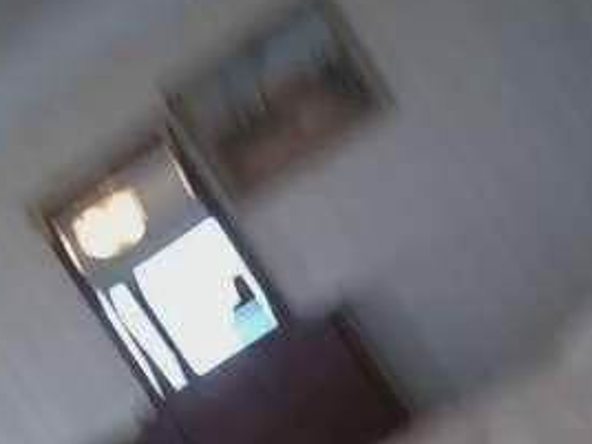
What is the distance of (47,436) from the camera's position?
12.140ft

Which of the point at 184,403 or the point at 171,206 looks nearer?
the point at 184,403

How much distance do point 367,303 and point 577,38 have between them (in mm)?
1355

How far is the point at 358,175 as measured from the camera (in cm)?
360.0

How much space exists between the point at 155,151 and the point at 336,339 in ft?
3.778

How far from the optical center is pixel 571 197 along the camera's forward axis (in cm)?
351.2

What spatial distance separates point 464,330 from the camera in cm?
355.1

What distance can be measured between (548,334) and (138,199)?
1.785 metres

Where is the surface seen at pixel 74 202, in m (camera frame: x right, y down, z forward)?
(-0.934, -0.077, 3.698)

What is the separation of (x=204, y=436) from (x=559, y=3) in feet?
7.226

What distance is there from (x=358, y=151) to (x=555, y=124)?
31.40 inches

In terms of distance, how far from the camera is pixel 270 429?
3155 mm

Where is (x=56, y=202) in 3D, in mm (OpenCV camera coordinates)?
(-1009, -77, 3700)

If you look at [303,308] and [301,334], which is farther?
[303,308]

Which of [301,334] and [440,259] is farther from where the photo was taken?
[440,259]

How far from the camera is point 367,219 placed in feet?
11.790

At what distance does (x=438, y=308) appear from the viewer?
356.2cm

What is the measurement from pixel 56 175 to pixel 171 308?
74.1cm

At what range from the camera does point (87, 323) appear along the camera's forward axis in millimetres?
3691

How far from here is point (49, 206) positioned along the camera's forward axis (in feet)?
12.138

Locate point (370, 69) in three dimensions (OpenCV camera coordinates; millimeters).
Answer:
(303, -612, 3600)
